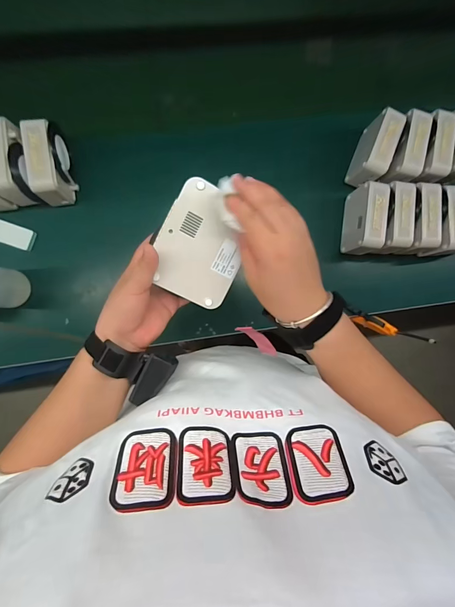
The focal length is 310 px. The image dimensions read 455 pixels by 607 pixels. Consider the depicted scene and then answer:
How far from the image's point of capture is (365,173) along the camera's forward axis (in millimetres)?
603

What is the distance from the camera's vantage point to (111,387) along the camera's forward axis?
352mm

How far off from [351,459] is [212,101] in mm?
703

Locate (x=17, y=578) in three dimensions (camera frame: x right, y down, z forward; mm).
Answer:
(-112, 146, 165)

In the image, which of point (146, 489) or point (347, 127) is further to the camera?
point (347, 127)

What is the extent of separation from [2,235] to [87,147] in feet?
0.77

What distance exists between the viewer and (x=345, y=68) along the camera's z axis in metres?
0.59

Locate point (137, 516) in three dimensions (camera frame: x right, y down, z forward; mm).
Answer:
(-56, 132, 192)

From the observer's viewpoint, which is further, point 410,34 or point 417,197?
point 410,34

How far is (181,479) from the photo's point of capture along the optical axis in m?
0.21

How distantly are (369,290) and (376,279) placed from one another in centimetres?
3.5

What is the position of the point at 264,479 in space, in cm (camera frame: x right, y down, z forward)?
(2.7, 12.6, 22.1)

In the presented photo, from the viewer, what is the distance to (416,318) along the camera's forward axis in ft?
4.89

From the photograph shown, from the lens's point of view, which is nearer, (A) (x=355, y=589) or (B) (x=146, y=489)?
(A) (x=355, y=589)

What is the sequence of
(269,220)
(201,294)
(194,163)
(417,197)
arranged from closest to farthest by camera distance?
1. (269,220)
2. (201,294)
3. (417,197)
4. (194,163)

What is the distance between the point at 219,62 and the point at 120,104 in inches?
8.72

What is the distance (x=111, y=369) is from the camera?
13.55 inches

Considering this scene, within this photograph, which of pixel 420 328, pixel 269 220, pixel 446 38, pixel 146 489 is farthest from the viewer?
pixel 420 328

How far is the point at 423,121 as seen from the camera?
58.3 cm

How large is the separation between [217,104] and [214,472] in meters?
0.70

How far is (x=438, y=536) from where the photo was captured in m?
0.19

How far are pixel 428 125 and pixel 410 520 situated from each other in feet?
2.18

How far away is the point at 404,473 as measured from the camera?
8.91 inches
